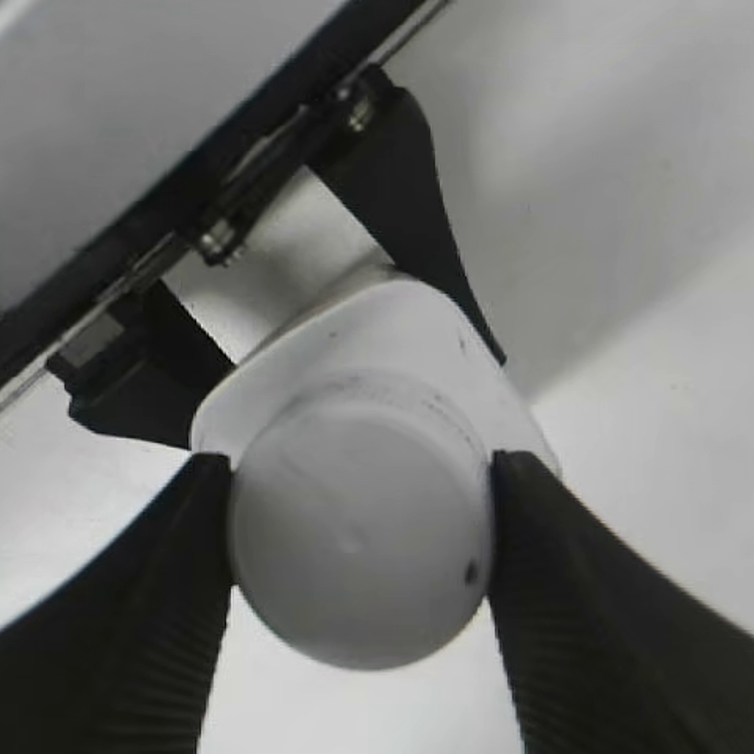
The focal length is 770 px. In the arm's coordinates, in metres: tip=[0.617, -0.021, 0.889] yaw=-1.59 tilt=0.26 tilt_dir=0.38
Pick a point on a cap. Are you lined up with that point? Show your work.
Cap: at (355, 542)
Where the gripper would land: (363, 510)
Offset right in the picture ≈ 0.000 m
Offset up in the picture ≈ 0.004 m
Picture right, in the arm's axes = (cos(yaw), sin(yaw)) = (cos(-1.59), sin(-1.59)) = (-0.019, -1.000)
Picture up, in the arm's axes = (-sin(yaw), cos(yaw)) = (1.000, -0.019)
Move = offset right × picture right + offset up × picture up = 0.000 × (-0.019, -1.000) + 0.004 × (1.000, -0.019) = (0.004, 0.000) m
Target = tip + move = (0.617, -0.021) + (0.004, 0.000) = (0.621, -0.021) m
Distance to move = √(0.004² + 0.000²) = 0.004 m
Lined up (within 0.02 m)? 0.004 < 0.02, so yes
